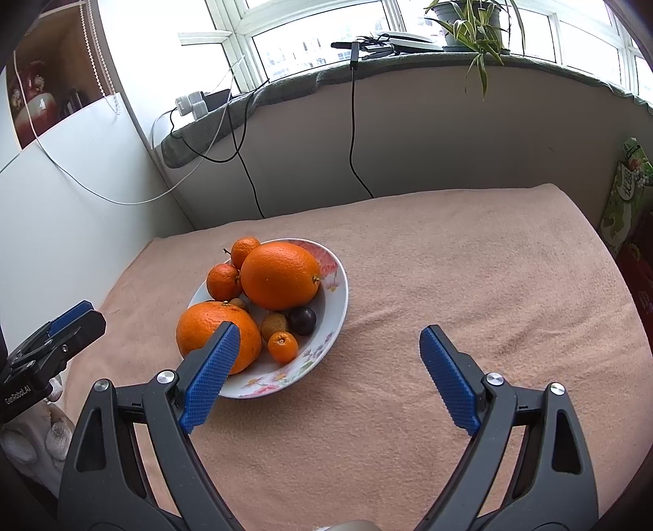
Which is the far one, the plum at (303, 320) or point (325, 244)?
Point (325, 244).
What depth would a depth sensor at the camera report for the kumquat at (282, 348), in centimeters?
18.1 centimeters.
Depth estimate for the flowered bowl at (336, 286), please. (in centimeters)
21.5 centimeters.
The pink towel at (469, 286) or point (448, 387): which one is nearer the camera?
Point (448, 387).
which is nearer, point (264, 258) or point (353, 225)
Point (264, 258).
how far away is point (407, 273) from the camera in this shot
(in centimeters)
23.6 centimeters.
